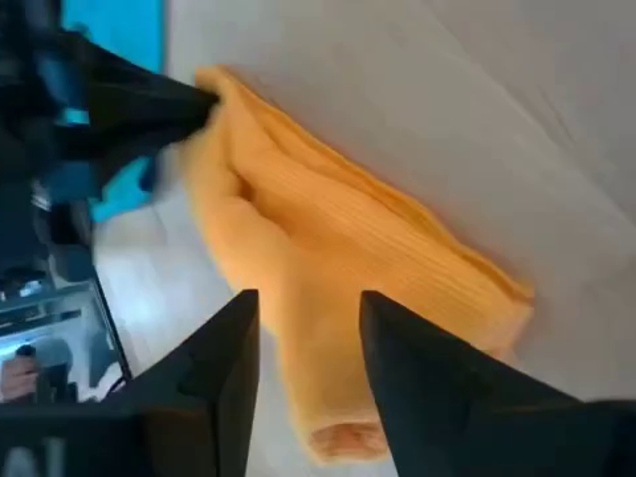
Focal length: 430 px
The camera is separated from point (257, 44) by 21.1 centimeters.
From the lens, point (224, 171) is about 20.7 centimeters away.
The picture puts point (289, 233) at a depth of 18.3 centimeters.
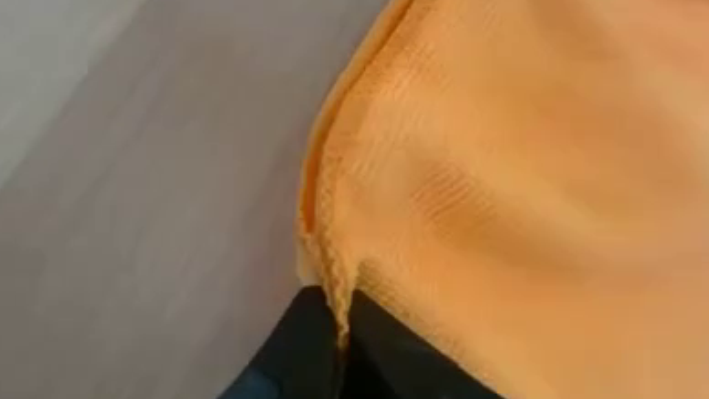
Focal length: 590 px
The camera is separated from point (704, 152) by 18.8 centimeters.
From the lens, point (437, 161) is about 14.7 centimeters away.
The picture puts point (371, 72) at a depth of 15.0 centimeters.
